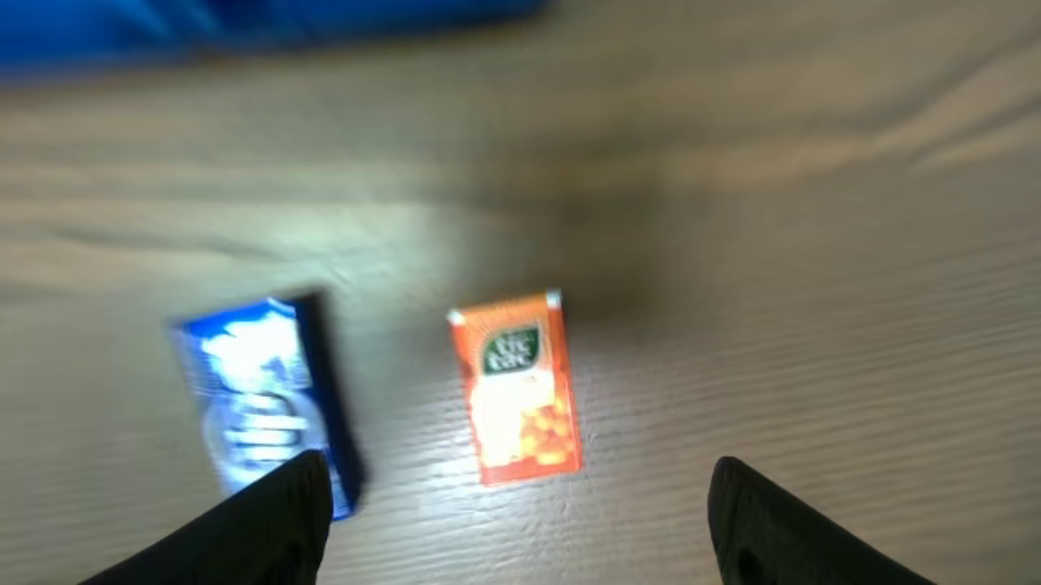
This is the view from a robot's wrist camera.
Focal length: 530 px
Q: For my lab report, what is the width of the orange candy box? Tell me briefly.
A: The orange candy box measures 1.5 inches across.
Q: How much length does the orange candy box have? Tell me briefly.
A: The longest measurement of the orange candy box is around 2.6 inches.
